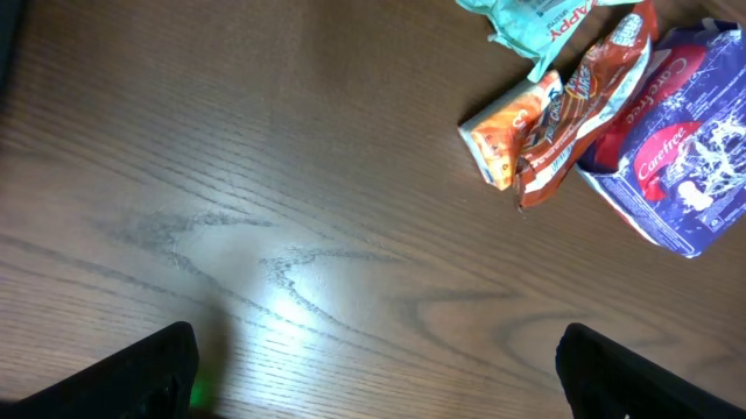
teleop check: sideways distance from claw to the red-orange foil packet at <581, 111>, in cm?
right: 13.5
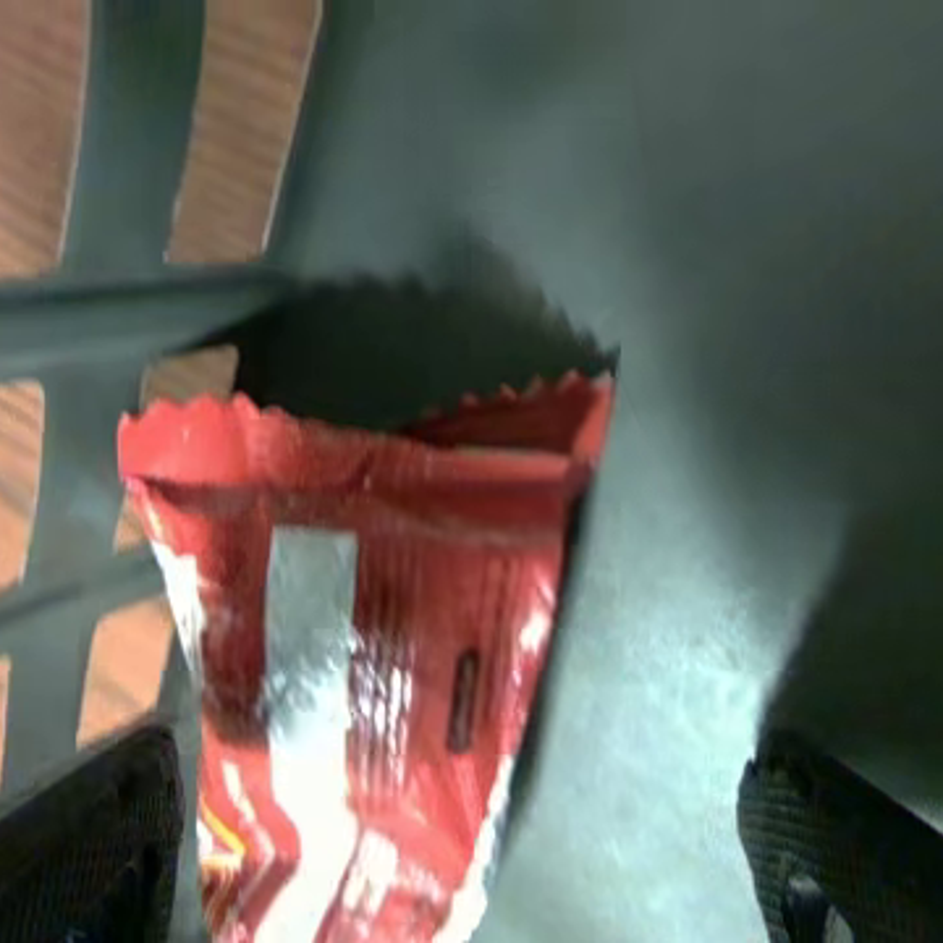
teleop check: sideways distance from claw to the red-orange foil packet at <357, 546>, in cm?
left: 1.0
